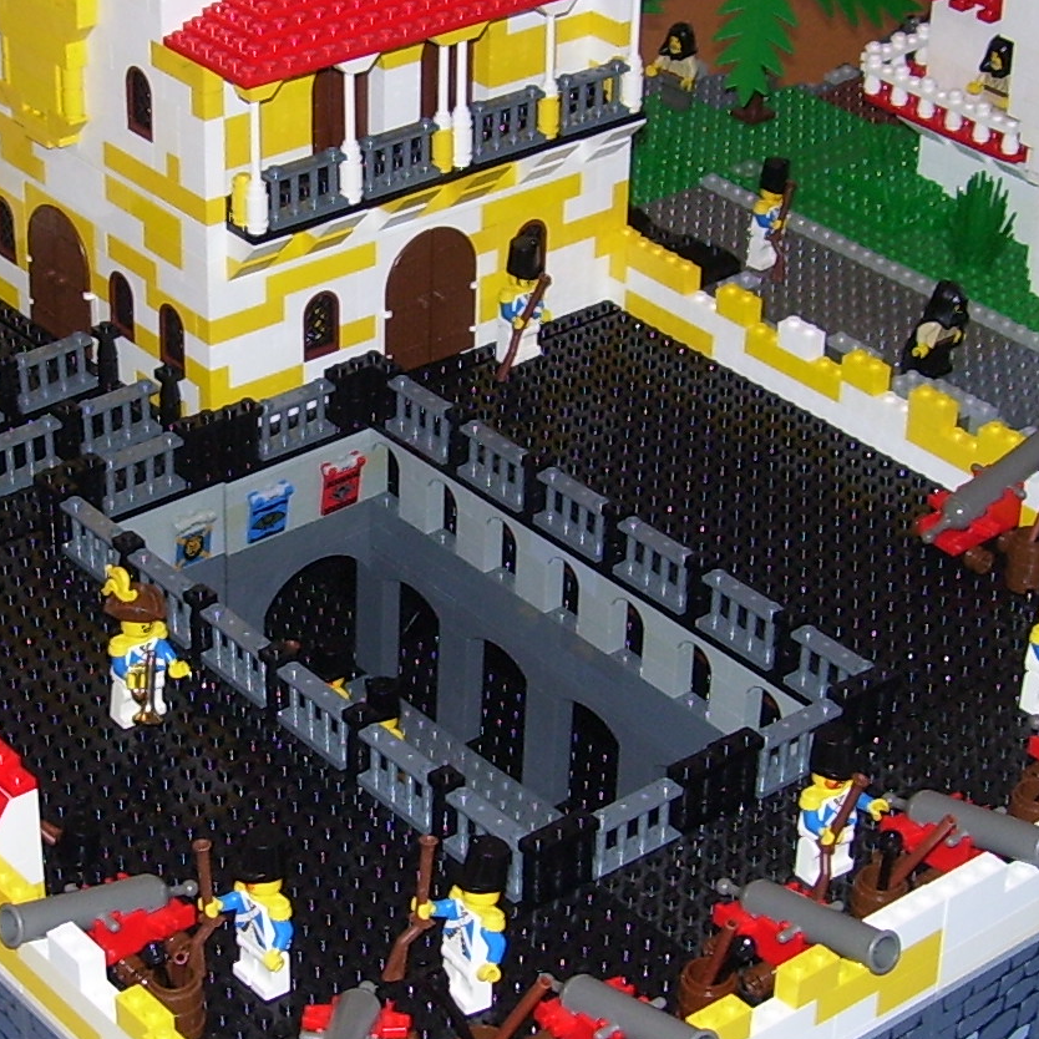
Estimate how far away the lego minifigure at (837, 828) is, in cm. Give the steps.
Opposite edges: (849, 747), (799, 885)
Actual size ≈ 4.0 cm
Size in the image = sqrt((849 - 799)^2 + (885 - 747)^2) = 147 px
Focal length ≈ 2980 px
Distance from the camera = focal length * actual size / size in the image = 2980 * 4.0 / 147 = 81.1 cm
